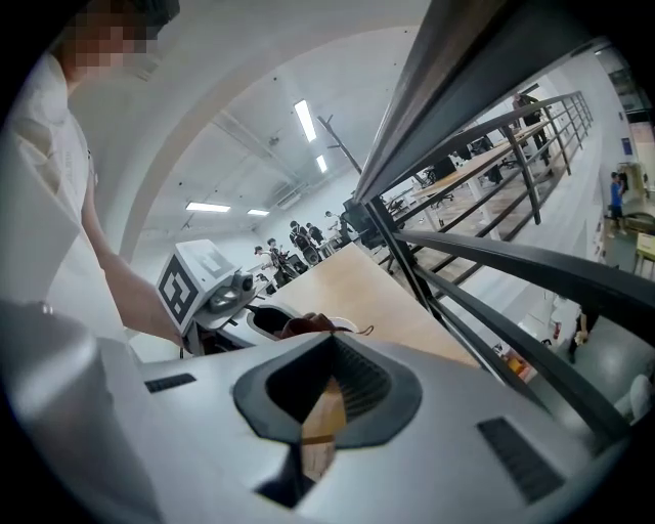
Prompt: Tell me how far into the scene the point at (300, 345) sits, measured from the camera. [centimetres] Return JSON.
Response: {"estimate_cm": 8.2}

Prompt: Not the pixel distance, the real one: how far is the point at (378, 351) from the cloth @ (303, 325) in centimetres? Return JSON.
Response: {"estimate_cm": 8.5}

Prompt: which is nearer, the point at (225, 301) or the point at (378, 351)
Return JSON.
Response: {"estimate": "point at (378, 351)"}

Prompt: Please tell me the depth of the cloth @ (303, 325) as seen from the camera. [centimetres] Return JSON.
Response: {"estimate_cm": 14.0}

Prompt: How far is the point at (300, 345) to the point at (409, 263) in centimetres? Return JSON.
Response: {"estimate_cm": 58.0}

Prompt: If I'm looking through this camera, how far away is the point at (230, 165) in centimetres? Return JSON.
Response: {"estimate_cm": 273.6}

